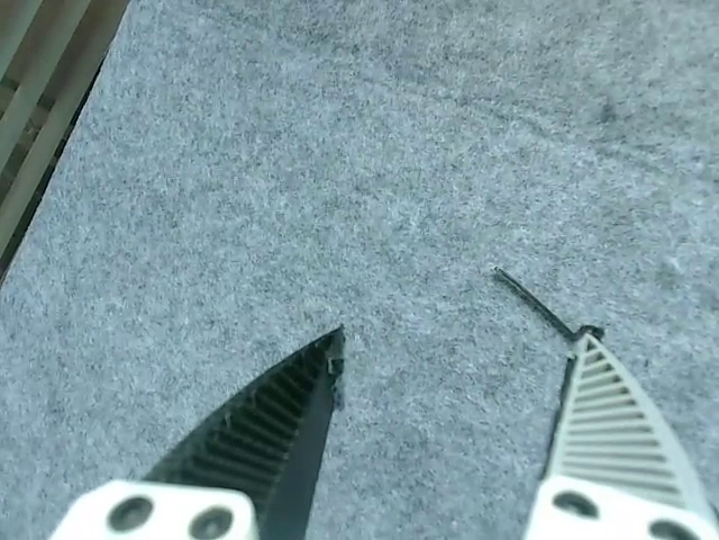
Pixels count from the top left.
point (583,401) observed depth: 10 cm
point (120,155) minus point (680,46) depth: 10 cm
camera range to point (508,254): 19 cm
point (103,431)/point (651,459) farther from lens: point (103,431)
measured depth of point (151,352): 25 cm
